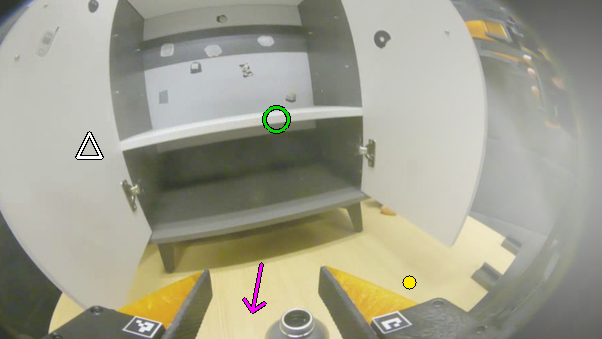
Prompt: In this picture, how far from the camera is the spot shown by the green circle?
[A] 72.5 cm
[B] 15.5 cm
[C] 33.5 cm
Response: [C] 33.5 cm

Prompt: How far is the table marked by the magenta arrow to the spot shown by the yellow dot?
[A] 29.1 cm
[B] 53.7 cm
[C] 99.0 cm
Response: [A] 29.1 cm

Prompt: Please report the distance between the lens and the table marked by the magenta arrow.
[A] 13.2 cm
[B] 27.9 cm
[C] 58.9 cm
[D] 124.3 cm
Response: [B] 27.9 cm

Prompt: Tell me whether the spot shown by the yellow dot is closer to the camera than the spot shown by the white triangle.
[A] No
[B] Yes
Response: [A] No

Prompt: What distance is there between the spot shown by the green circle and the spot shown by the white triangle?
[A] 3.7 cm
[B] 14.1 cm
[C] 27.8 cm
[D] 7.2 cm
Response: [C] 27.8 cm

